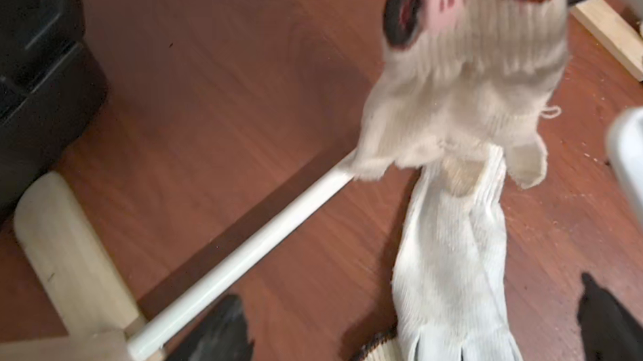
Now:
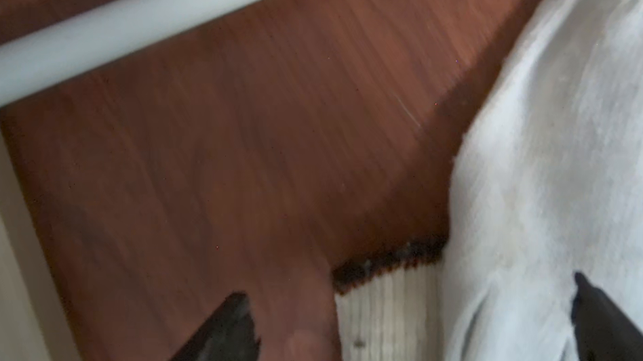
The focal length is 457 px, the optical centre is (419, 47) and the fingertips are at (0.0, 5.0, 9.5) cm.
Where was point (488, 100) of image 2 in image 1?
[400, 247]
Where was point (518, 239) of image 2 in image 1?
[428, 308]
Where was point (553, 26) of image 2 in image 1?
[420, 200]
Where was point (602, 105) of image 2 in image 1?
[448, 232]
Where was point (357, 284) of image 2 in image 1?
out of view
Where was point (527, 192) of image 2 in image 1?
[428, 285]
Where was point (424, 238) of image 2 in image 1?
[386, 327]
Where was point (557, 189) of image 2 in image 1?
[440, 279]
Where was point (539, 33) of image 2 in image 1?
[415, 206]
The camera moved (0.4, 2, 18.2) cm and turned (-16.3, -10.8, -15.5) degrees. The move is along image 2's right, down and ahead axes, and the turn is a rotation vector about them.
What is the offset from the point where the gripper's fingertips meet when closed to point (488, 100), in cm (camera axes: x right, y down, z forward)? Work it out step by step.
Same point in image 1: (400, 247)
Lens distortion: small, but non-square pixels can throw off triangulation
Estimated depth ≈ 14.5 cm
Right of the camera = (x − centre x) × depth / focal length = (488 − 419) × 14.5 / 457 = 2.2 cm
Down from the camera = (y − centre y) × depth / focal length = (100 − 47) × 14.5 / 457 = 1.7 cm
Offset = (right, down, depth) − fingertips = (2.2, 1.7, 14.5) − (0.0, 5.0, 9.5) = (2.2, -3.3, 5.0) cm
Would closing now pinch that exact spot? no
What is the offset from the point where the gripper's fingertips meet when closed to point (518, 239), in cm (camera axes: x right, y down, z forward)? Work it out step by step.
Same point in image 1: (428, 308)
Lens distortion: small, but non-square pixels can throw off triangulation
Estimated depth ≈ 13.0 cm
Right of the camera ≈ 2.8 cm
Down from the camera ≈ 5.1 cm
Offset = (right, down, depth) − fingertips = (2.8, 5.1, 13.0) − (0.0, 5.0, 9.5) = (2.8, 0.1, 3.5) cm
Would closing now pinch that exact spot? no
